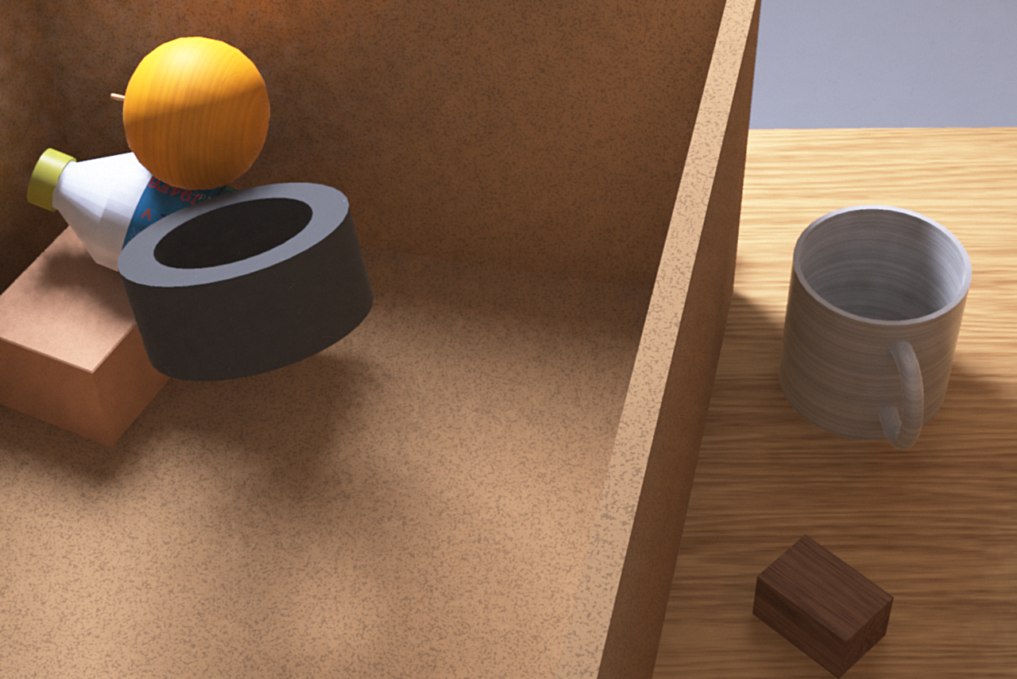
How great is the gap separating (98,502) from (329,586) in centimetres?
13.3

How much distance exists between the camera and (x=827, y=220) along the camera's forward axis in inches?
37.19

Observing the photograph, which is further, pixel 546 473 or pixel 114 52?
pixel 114 52

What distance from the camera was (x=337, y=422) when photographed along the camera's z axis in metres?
0.959

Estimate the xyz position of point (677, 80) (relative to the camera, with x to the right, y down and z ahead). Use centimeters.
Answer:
(8.5, -13.1, 92.0)

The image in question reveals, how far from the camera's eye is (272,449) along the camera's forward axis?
3.104 feet

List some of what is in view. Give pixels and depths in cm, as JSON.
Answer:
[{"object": "block", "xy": [821, 606], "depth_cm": 83.7}]

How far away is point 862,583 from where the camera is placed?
846 millimetres

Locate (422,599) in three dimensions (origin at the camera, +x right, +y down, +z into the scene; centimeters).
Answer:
(-4.1, 12.5, 87.7)

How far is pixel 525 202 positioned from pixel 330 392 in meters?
0.149

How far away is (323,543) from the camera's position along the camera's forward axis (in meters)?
0.902

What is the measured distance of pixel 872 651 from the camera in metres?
0.855

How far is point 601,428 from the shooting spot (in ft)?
3.124

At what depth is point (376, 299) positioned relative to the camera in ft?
3.359

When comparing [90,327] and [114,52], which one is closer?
[90,327]

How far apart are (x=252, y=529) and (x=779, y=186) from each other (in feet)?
1.278

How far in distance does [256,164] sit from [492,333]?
16.6cm

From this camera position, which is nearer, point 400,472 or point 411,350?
point 400,472
